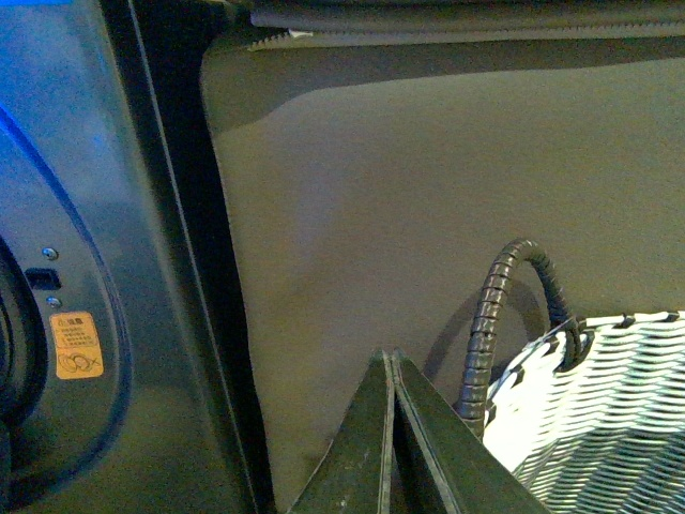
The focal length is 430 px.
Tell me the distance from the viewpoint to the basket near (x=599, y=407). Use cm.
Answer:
32.9
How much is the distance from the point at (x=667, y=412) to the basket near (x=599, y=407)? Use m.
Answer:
0.061
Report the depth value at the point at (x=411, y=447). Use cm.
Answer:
7.5
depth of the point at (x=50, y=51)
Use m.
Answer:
0.200
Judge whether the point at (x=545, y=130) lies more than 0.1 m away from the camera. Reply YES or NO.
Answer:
YES
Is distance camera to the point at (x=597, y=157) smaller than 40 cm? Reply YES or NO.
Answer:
YES
